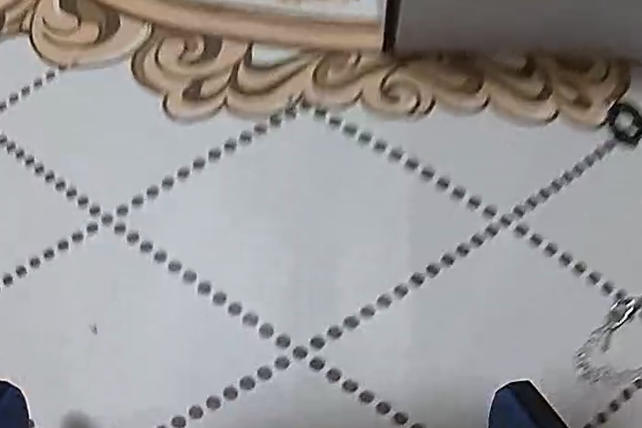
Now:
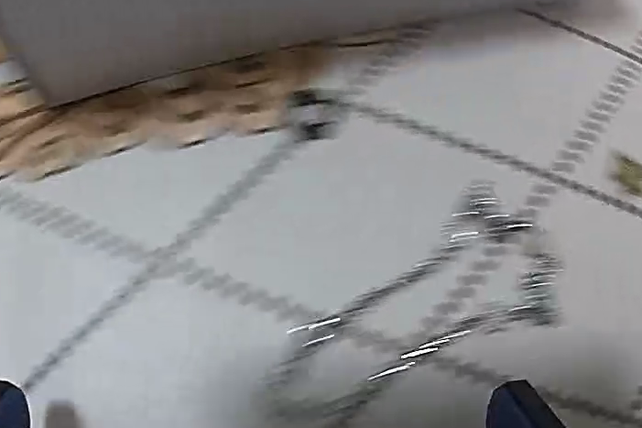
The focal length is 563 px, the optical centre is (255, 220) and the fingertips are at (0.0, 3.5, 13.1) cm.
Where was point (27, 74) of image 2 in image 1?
[383, 16]
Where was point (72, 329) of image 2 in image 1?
[428, 264]
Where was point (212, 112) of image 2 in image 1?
[545, 98]
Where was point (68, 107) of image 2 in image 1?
[412, 58]
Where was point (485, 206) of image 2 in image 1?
out of view
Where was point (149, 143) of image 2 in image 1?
[492, 111]
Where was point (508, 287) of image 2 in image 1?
out of view
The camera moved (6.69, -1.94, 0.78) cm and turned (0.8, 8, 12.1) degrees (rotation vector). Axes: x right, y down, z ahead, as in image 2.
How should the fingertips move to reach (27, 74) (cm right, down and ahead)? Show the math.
Match in image 1: (383, 16)
Lens distortion: too large to triangulate
Estimated depth ≈ 13.6 cm
Right of the camera ≈ -6.0 cm
Down from the camera ≈ -3.8 cm
Offset = (right, down, depth) - fingertips = (-6.0, -3.8, 13.6) - (0.0, 3.5, 13.1) = (-6.0, -7.3, 0.5) cm
Between the fingers? no
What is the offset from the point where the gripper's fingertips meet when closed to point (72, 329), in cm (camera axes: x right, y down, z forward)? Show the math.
Match in image 1: (428, 264)
Lens distortion: small
Corrected for the turn = (428, 264) rotated by (-0.8, -8, -12.1) degrees = (352, 242)
Parallax in x = 352 - 72 = 280 px
Pixels from centre = 352 - 255 = 97 px
Depth = (focal length * move right - pixels from centre * move ahead) / parallax = (563 * 6.69 - 97 * 0.78) / 280 = (3766.47 - 75.66) / 280 = 3690.81 / 280 = 13.2 cm
Right of the camera ≈ -4.5 cm
Down from the camera ≈ 2.7 cm
Offset = (right, down, depth) - fingertips = (-4.5, 2.7, 13.2) - (0.0, 3.5, 13.1) = (-4.5, -0.8, 0.1) cm
Between the fingers? maybe
